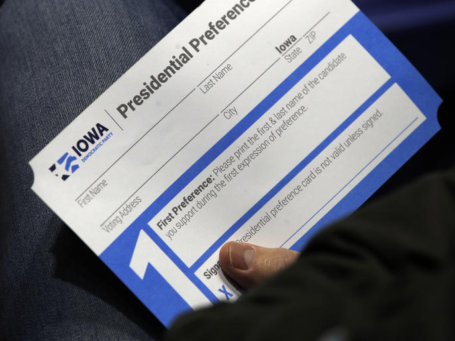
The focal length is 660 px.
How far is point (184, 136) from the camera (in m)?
0.393
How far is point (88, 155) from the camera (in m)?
0.381
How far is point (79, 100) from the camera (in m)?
0.436
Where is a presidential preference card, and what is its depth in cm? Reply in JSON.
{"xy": [235, 132], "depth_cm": 39.8}
